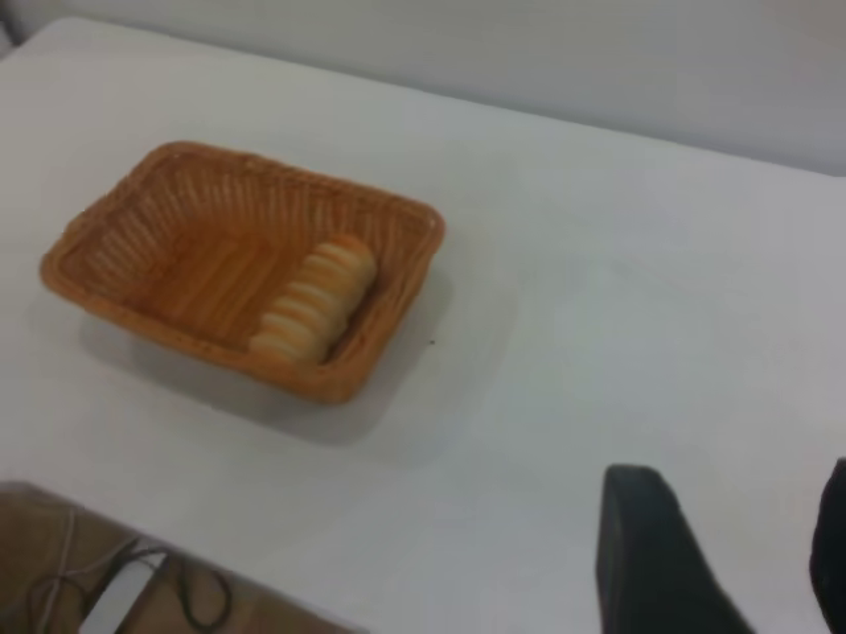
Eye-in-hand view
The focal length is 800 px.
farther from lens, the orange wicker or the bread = orange wicker
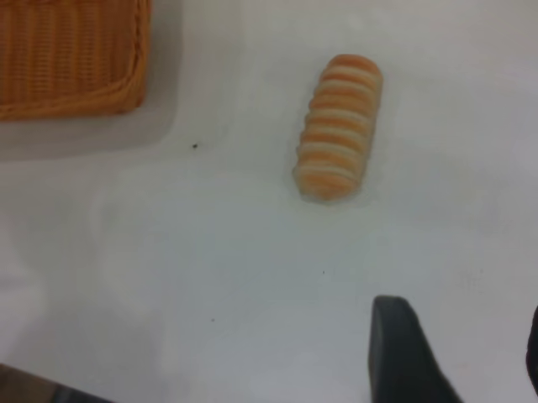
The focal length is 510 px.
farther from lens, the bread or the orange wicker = orange wicker
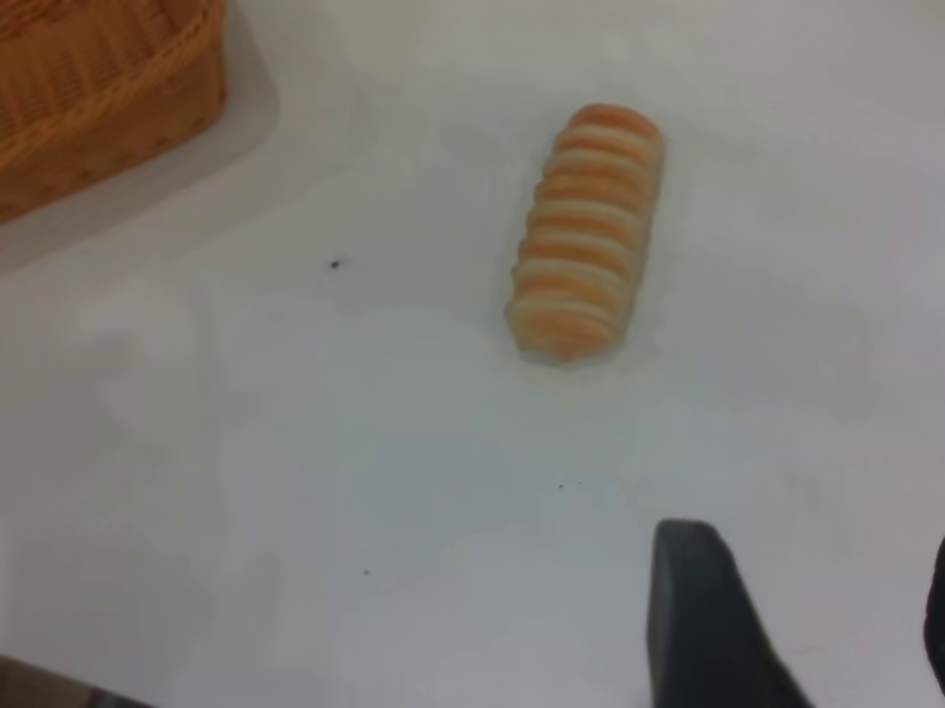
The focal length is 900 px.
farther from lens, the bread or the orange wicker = orange wicker
